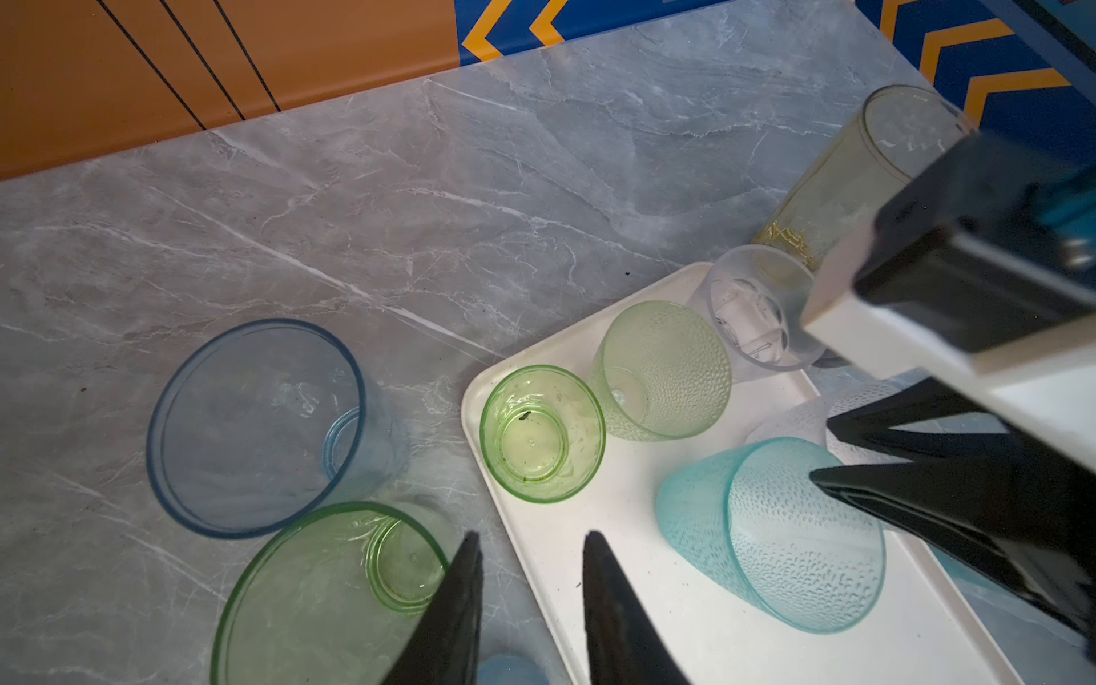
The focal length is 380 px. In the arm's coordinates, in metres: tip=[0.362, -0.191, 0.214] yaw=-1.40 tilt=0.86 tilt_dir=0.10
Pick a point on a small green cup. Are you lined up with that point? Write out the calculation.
Small green cup: pixel (542, 422)
Going straight down, the gripper lands at: (507, 523)
Error right in the picture ≈ 0.026 m
Error up in the picture ≈ 0.066 m
Picture right, in the arm's axes = (cos(yaw), sin(yaw)) = (cos(-1.40), sin(-1.40)) = (0.170, -0.985)
Picture up, in the arm's axes = (-sin(yaw), cos(yaw)) = (0.985, 0.170)
Move = error right × picture right + error up × picture up = 0.026 × (0.170, -0.985) + 0.066 × (0.985, 0.170) = (0.069, -0.014) m
Goal = tip + move = (0.362, -0.191) + (0.069, -0.014) = (0.431, -0.205) m
Distance to move = √(0.069² + (-0.014)²) = 0.070 m
Lined up (within 0.02 m)? 0.070 ≥ 0.02, so no
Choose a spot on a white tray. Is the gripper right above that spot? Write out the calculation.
White tray: pixel (919, 640)
Going straight down, the gripper lands at: (507, 523)
Error right in the picture ≈ 0.296 m
Error up in the picture ≈ -0.076 m
Picture right, in the arm's axes = (cos(yaw), sin(yaw)) = (cos(-1.40), sin(-1.40)) = (0.170, -0.985)
Picture up, in the arm's axes = (-sin(yaw), cos(yaw)) = (0.985, 0.170)
Move = error right × picture right + error up × picture up = 0.296 × (0.170, -0.985) + (-0.076) × (0.985, 0.170) = (-0.025, -0.304) m
Goal = tip + move = (0.362, -0.191) + (-0.025, -0.304) = (0.337, -0.495) m
Distance to move = √((-0.025)² + (-0.304)²) = 0.305 m
Lined up (within 0.02 m)? 0.305 ≥ 0.02, so no
